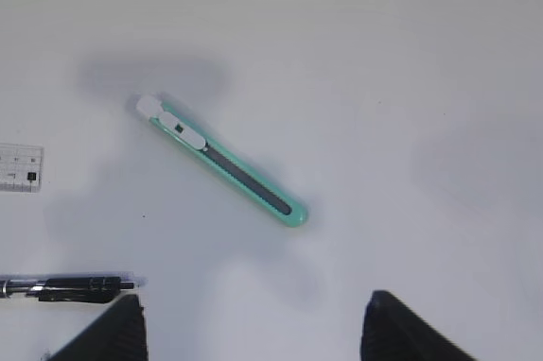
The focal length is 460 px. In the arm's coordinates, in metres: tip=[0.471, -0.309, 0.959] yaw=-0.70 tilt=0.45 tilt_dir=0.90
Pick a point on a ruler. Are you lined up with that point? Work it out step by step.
Ruler: at (5, 167)
Spot straight below the gripper: (250, 256)
Offset right in the image ≈ -0.156 m
Offset up in the image ≈ 0.056 m
Image right, in the arm's axes = (cos(yaw), sin(yaw)) = (cos(-0.70), sin(-0.70)) = (0.765, -0.644)
Image up, in the arm's axes = (-sin(yaw), cos(yaw)) = (0.644, 0.765)
Move = offset right · image right + offset up · image up = -0.156 · (0.765, -0.644) + 0.056 · (0.644, 0.765) = (-0.083, 0.143) m
Target = tip + move = (0.471, -0.309) + (-0.083, 0.143) = (0.388, -0.166) m
Length of the move = √((-0.083)² + 0.143²) = 0.165 m
Lined up (within 0.02 m)? 0.165 ≥ 0.02, so no
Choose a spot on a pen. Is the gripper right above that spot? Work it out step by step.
Pen: at (97, 290)
Spot straight below the gripper: (250, 256)
Offset right in the image ≈ -0.092 m
Offset up in the image ≈ -0.020 m
Image right, in the arm's axes = (cos(yaw), sin(yaw)) = (cos(-0.70), sin(-0.70)) = (0.765, -0.644)
Image up, in the arm's axes = (-sin(yaw), cos(yaw)) = (0.644, 0.765)
Move = offset right · image right + offset up · image up = -0.092 · (0.765, -0.644) + (-0.020) · (0.644, 0.765) = (-0.083, 0.044) m
Target = tip + move = (0.471, -0.309) + (-0.083, 0.044) = (0.388, -0.265) m
Length of the move = √((-0.083)² + 0.044²) = 0.094 m
Lined up (within 0.02 m)? 0.094 ≥ 0.02, so no
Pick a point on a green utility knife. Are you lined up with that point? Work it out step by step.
Green utility knife: at (161, 113)
Spot straight below the gripper: (250, 256)
Offset right in the image ≈ -0.056 m
Offset up in the image ≈ 0.089 m
Image right, in the arm's axes = (cos(yaw), sin(yaw)) = (cos(-0.70), sin(-0.70)) = (0.765, -0.644)
Image up, in the arm's axes = (-sin(yaw), cos(yaw)) = (0.644, 0.765)
Move = offset right · image right + offset up · image up = -0.056 · (0.765, -0.644) + 0.089 · (0.644, 0.765) = (0.014, 0.104) m
Target = tip + move = (0.471, -0.309) + (0.014, 0.104) = (0.485, -0.205) m
Length of the move = √(0.014² + 0.104²) = 0.105 m
Lined up (within 0.02 m)? 0.105 ≥ 0.02, so no
